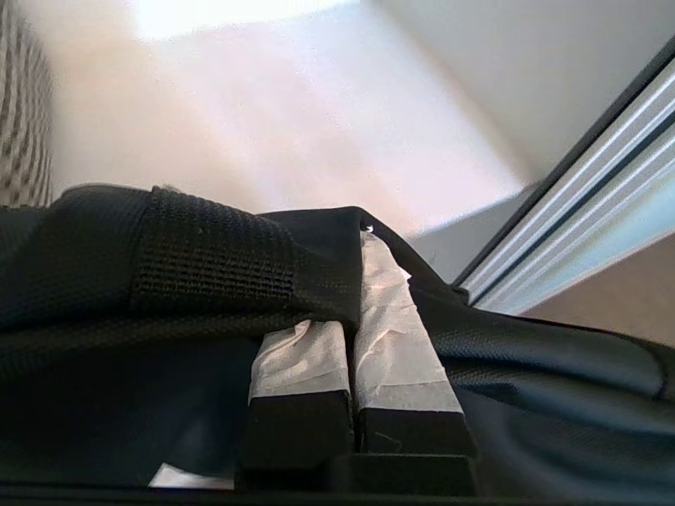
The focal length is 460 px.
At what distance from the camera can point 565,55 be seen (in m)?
0.630

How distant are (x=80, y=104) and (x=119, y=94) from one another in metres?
0.060

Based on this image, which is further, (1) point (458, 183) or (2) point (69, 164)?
(1) point (458, 183)

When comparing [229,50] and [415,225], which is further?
[229,50]

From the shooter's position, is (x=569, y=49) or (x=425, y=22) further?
(x=425, y=22)

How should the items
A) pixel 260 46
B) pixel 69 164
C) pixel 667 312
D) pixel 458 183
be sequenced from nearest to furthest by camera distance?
pixel 69 164 → pixel 458 183 → pixel 260 46 → pixel 667 312

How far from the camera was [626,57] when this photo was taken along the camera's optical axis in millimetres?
564

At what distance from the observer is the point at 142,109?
685 mm

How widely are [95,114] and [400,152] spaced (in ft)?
1.535

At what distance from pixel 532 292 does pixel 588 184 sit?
248 mm

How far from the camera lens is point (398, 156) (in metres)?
0.710

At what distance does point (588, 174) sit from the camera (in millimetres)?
642

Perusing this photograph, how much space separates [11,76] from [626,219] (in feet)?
2.477

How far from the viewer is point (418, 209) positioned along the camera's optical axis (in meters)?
0.657

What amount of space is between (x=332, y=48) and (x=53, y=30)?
1.504 feet

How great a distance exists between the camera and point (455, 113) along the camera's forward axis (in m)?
0.789

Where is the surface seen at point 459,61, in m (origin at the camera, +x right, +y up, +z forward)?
(0.202, 0.323, 0.800)

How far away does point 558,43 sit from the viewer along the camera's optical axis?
2.074 ft

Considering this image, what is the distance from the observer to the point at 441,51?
2.720ft

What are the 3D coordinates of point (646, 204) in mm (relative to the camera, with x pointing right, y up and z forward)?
(388, 61, 620)

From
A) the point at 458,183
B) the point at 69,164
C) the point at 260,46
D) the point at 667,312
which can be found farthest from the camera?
the point at 667,312

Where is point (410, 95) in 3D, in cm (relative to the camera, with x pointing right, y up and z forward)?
(12.2, 26.9, 80.0)

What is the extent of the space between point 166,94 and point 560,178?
0.609m
